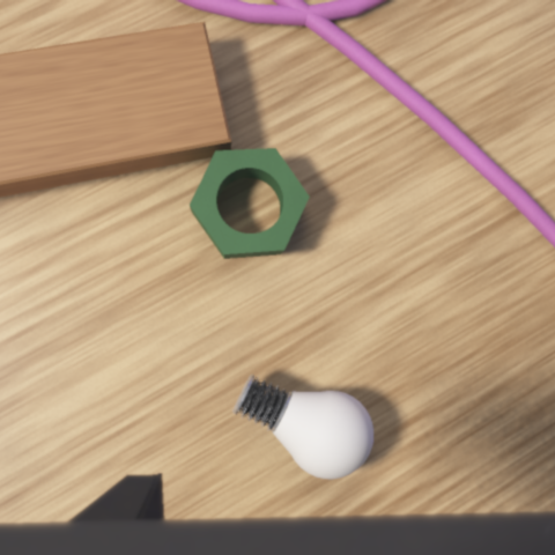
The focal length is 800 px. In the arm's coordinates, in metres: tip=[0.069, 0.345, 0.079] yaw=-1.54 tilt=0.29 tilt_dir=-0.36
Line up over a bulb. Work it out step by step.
Bulb: at (312, 426)
Going straight down, the gripper lands at: (313, 424)
Gap right in the picture ≈ 0.000 m
Gap up in the picture ≈ 0.000 m
Picture right, in the arm's axes = (cos(yaw), sin(yaw)) = (cos(-1.54), sin(-1.54)) = (0.031, -1.000)
Picture up, in the arm's axes = (-sin(yaw), cos(yaw)) = (1.000, 0.031)
Move = gap right × picture right + gap up × picture up = 0.000 × (0.031, -1.000) + 0.000 × (1.000, 0.031) = (0.000, 0.000) m
Goal = tip + move = (0.069, 0.345) + (0.000, 0.000) = (0.069, 0.345) m
Distance to move = √(0.000² + 0.000²) = 0.000 m
Lined up before the move (within 0.02 m)? 0.000 < 0.02, so yes
